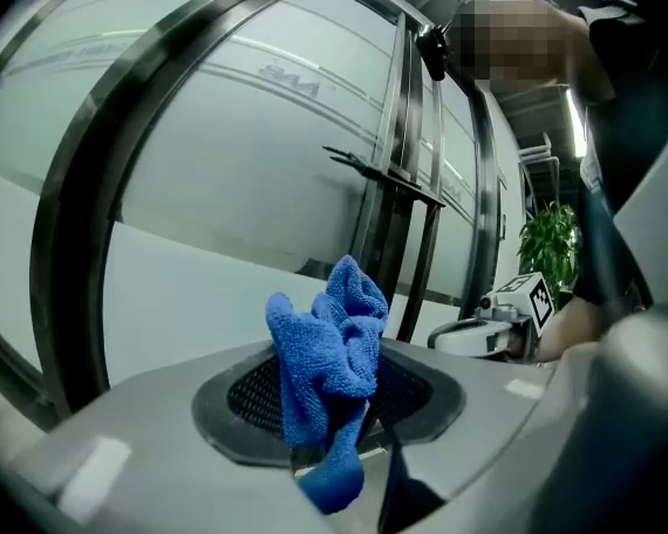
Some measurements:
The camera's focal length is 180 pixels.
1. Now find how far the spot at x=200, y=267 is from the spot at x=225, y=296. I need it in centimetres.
~8.8 cm.
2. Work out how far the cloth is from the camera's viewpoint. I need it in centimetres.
~8.2 cm.
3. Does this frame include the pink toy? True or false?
False.
